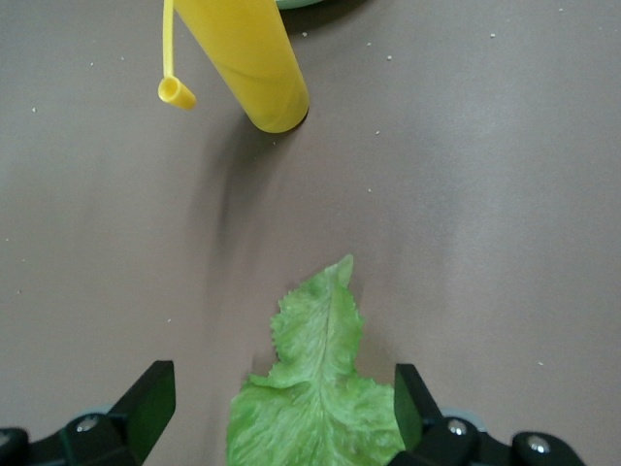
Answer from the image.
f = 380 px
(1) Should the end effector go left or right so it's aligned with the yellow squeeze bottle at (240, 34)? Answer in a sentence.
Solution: To grasp the yellow squeeze bottle at (240, 34), the jaws have to slide left.
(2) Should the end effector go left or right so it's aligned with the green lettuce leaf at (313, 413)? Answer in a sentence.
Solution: To grasp the green lettuce leaf at (313, 413), the jaws have to slide right.
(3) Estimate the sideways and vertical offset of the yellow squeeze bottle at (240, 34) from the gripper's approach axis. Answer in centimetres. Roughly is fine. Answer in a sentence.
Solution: The alignment correction needed for the yellow squeeze bottle at (240, 34) in the gripper frame is 2 centimetres to the left and 15 centimetres up.
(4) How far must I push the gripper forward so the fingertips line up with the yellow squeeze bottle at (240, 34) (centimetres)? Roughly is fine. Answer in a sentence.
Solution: Moving straight along its axis, the tool tip reaches the level of the yellow squeeze bottle at (240, 34) after 4 centimetres.
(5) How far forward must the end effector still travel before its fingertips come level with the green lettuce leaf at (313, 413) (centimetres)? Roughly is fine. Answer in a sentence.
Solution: The forward offset of the green lettuce leaf at (313, 413) from the gripper's fingertips along the gripper's axis is 5 centimetres.
